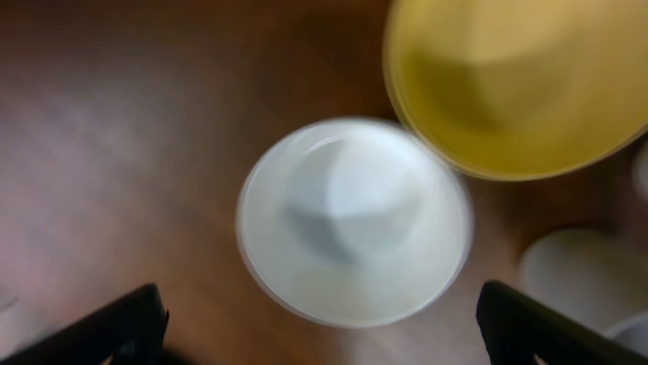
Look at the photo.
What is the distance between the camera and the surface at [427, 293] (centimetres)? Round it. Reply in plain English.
Approximately 18 centimeters.
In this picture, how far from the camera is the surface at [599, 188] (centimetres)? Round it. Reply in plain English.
Around 19 centimeters.
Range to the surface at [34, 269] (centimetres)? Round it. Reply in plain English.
About 28 centimeters from the camera.
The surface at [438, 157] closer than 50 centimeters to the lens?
yes
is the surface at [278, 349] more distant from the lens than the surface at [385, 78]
yes
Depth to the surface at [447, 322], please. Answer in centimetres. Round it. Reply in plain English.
Roughly 24 centimeters from the viewpoint.
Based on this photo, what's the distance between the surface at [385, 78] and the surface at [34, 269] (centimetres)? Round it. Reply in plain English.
Just about 33 centimeters.
